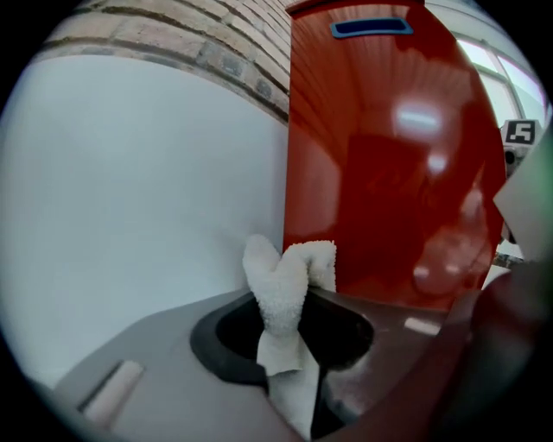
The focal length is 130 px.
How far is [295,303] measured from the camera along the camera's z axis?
0.076 meters

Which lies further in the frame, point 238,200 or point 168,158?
point 238,200

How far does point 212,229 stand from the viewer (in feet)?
0.396

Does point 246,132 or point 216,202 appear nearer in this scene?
point 216,202

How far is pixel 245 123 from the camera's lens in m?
0.145

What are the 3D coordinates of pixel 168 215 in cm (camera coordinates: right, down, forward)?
(-9.1, -0.7, 9.1)

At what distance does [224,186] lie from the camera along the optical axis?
130 mm

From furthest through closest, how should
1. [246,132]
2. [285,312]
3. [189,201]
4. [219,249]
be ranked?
[246,132], [219,249], [189,201], [285,312]

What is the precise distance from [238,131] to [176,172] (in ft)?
0.302

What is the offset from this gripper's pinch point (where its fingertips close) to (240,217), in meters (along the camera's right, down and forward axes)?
(-0.049, -0.059, 0.031)

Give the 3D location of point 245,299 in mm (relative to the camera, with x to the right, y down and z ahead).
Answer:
(-20, 48, 74)

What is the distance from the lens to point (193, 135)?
102mm

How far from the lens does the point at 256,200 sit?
15.1 centimetres

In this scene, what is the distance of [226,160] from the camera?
13.1cm

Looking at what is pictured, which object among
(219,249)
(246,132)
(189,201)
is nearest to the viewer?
(189,201)

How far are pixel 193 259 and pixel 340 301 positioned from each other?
121 millimetres

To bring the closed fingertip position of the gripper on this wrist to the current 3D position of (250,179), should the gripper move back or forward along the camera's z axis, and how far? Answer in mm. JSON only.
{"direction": "forward", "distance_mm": 37}

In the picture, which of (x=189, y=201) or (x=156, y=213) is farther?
(x=189, y=201)

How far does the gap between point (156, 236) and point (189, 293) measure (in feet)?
0.194

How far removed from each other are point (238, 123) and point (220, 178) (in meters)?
0.081

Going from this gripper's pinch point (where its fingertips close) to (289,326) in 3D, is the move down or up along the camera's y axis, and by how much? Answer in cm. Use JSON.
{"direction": "down", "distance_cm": 2.5}

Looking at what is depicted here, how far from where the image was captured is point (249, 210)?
0.146 metres

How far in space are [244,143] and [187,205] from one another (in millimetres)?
101

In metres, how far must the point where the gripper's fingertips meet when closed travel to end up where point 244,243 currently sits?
0.064

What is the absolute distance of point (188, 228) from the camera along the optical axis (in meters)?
0.104

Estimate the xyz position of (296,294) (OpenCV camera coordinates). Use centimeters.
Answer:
(1.2, 4.6, 7.7)

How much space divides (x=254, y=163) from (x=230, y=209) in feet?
0.212
